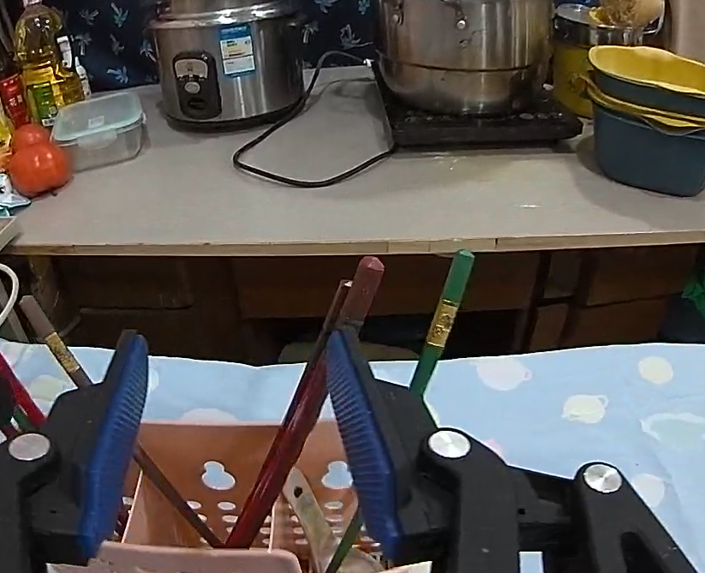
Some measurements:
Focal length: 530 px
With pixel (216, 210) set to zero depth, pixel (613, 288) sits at 4.9 inches.
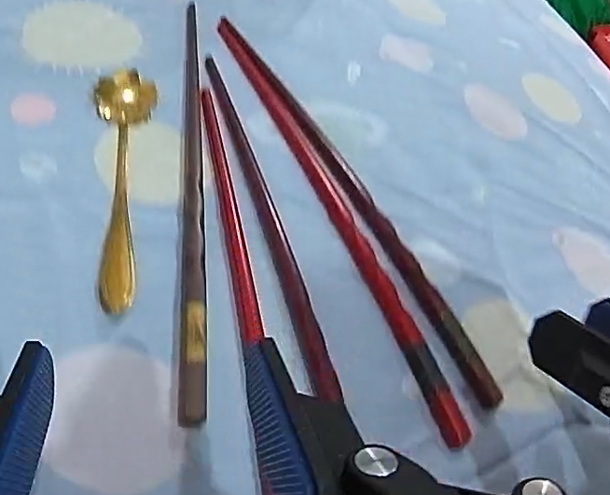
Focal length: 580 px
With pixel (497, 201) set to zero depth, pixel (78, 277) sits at -4.0 inches.
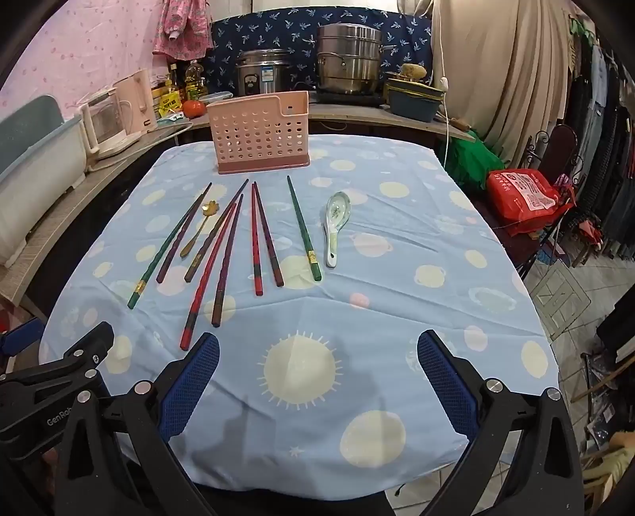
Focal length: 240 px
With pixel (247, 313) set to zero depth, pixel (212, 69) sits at 28.6 inches.
